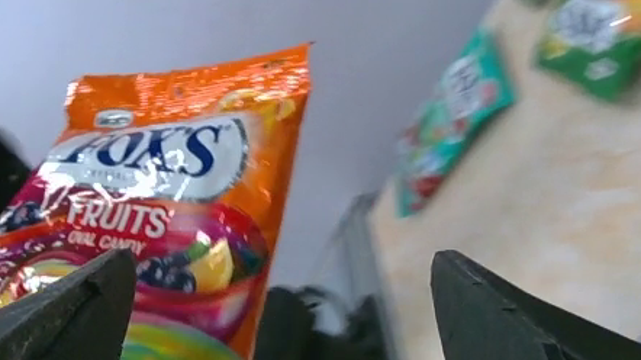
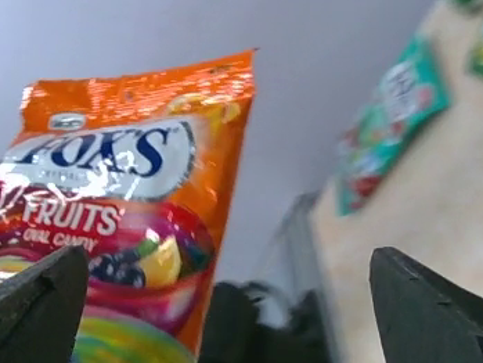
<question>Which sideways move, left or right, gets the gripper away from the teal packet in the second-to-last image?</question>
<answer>left</answer>
